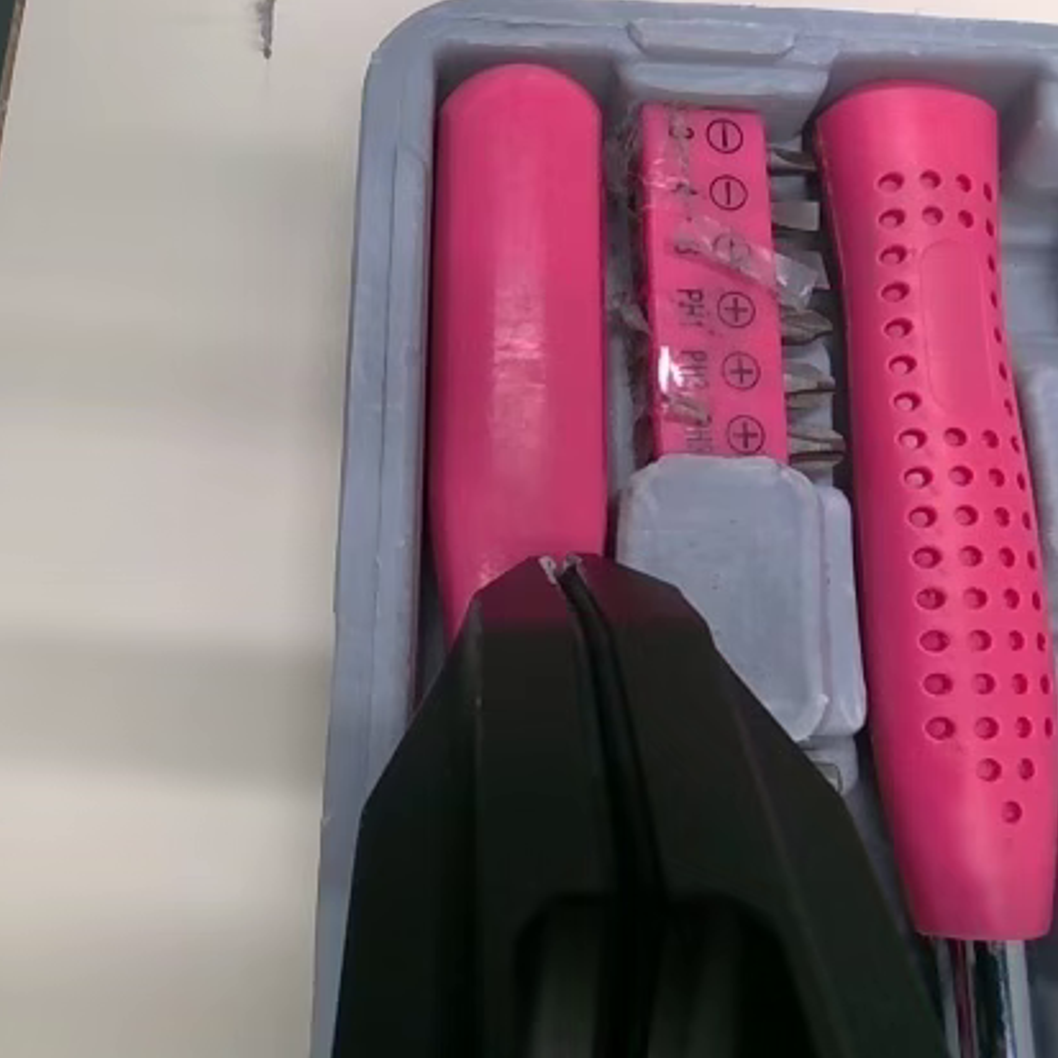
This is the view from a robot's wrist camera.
Moving the smooth pink handle the least distance sideways to touch a side border, which border, right or left, would it touch?

right

If you covered the half of the photo that doesn't show the smooth pink handle, which half would stay visible, left or right?

right

